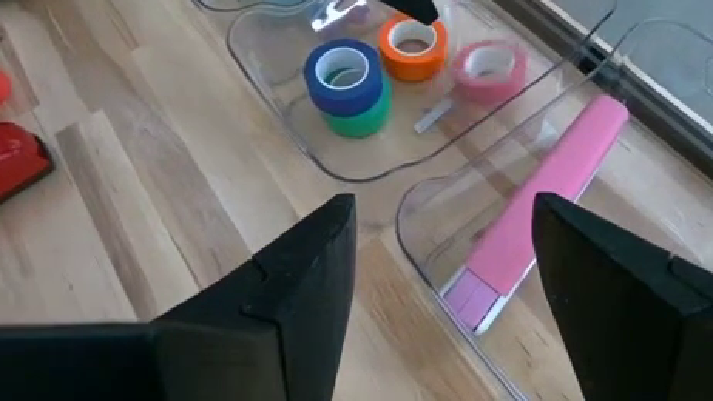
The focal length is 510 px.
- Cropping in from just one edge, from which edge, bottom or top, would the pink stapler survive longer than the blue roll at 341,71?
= top
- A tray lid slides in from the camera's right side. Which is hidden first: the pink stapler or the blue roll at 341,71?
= the pink stapler
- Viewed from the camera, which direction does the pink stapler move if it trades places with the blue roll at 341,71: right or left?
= left
